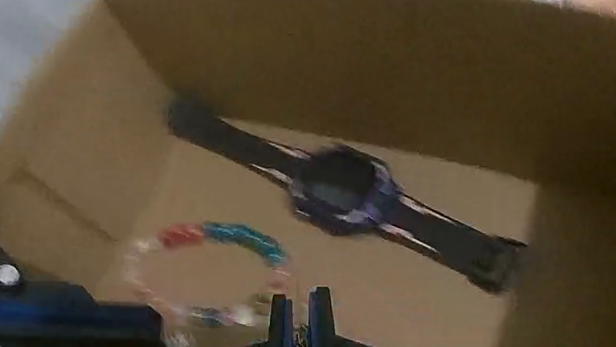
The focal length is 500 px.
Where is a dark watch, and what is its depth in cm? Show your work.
Pixel: (339, 187)
Endpoints: (324, 229), (360, 151)
Apparent size = √((360 − 324)² + (229 − 151)²) = 86 px
Real size ≈ 4.4 cm
Depth = focal length × real size / apparent size = 500 × 4.4 / 86 = 25.6 cm
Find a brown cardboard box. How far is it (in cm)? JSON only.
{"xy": [582, 136], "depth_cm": 18.7}
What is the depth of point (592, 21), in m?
0.14
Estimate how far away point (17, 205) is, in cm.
23.4
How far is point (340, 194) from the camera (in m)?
0.25
